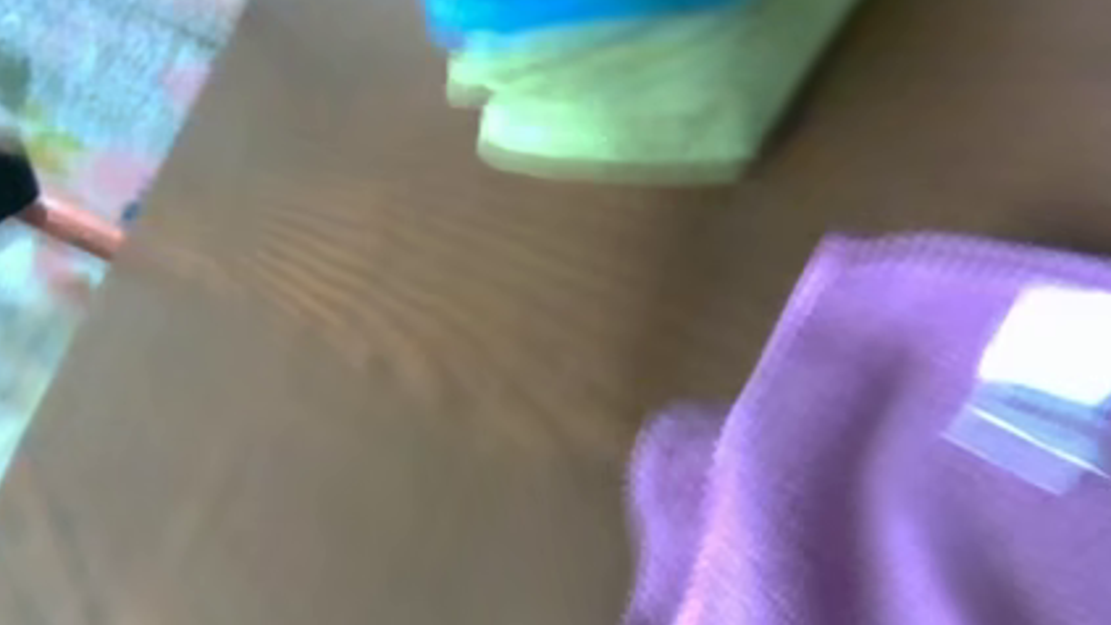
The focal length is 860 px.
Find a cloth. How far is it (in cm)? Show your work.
Position in the image: (642, 101)
Opposite edges: (663, 18), (709, 183)
Size in the image = √((709 − 663)² + (183 − 18)²) = 171 px
True size ≈ 5.0 cm
Distance = focal length × true size / size in the image = 860 × 5.0 / 171 = 25.1 cm
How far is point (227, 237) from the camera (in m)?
0.540
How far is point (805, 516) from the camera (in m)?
0.146
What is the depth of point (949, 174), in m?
0.213
